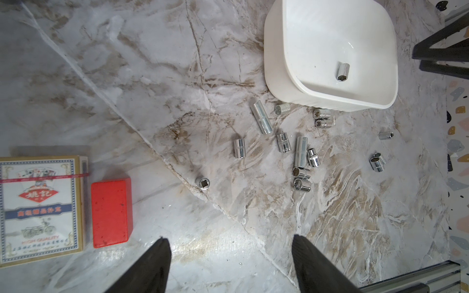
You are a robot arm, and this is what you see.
Input: If the image is turned a quarter turn counterclockwise, does the red block near (111, 193) end up lower or higher than the short socket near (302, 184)?
a. higher b. lower
Output: b
Input: In the camera view, does sliding the red block near (111, 193) away from the short socket mean moving it right or left?
a. right b. left
Output: b
Input: In a re-render with exponential distance fog, which would show stronger contrast, the short socket or the red block near (111, 193)?
a. the short socket b. the red block
Output: b
